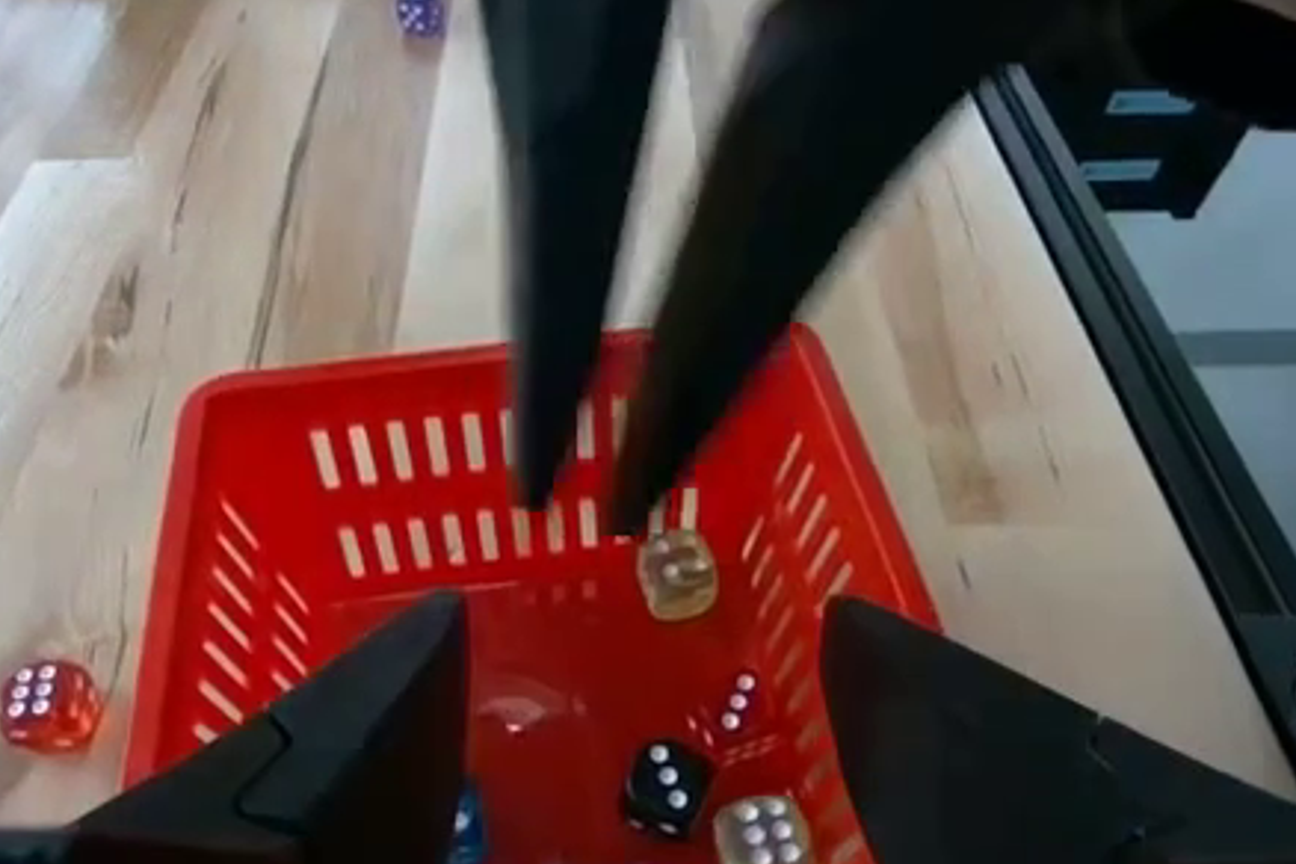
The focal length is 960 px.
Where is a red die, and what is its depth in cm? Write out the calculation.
Pixel: (45, 705)
Opposite edges: (50, 661), (50, 753)
Apparent span = 753 - 661 = 92 px
Real span ≈ 1.8 cm
Depth = focal length · real span / apparent span = 960 · 1.8 / 92 = 18.8 cm
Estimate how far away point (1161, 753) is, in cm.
6.8
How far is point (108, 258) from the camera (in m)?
0.287
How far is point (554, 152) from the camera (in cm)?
8.5
